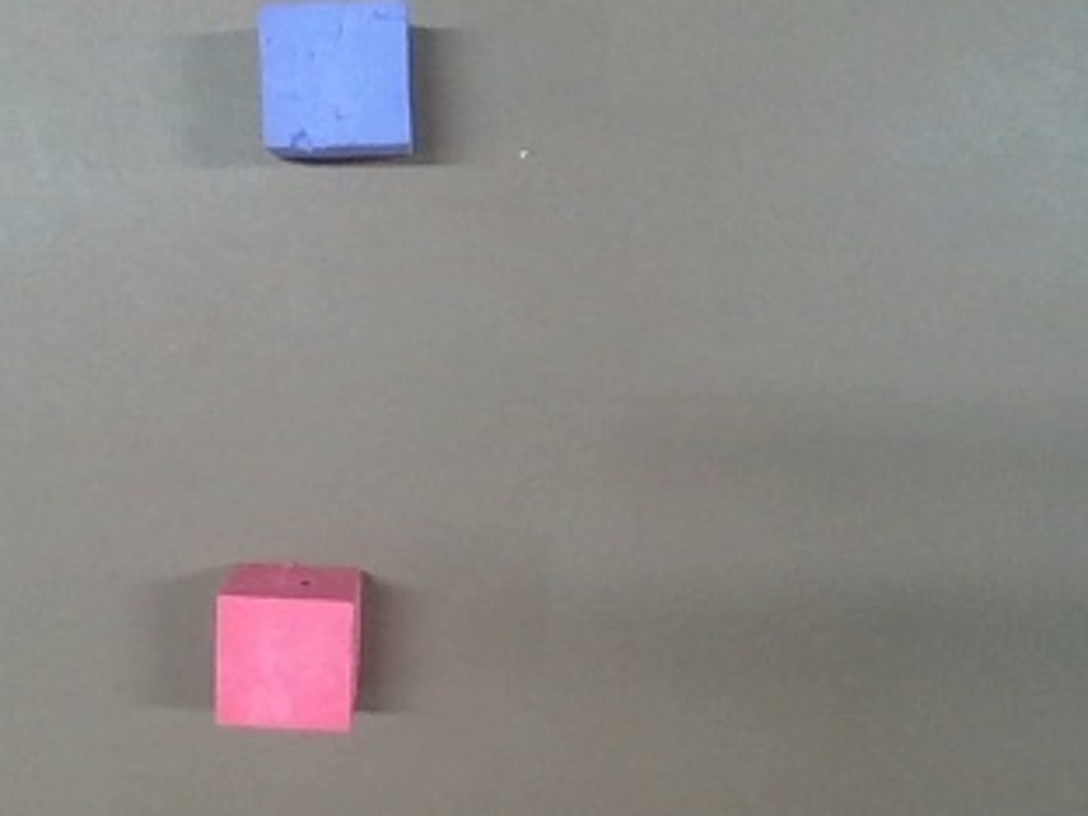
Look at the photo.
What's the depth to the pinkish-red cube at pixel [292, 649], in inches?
23.2
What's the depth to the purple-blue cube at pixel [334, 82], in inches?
22.0
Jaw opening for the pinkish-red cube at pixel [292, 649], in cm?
6.5
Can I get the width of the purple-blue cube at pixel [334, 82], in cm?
6.2
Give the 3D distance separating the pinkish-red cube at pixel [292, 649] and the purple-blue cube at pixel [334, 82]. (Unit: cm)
24.1
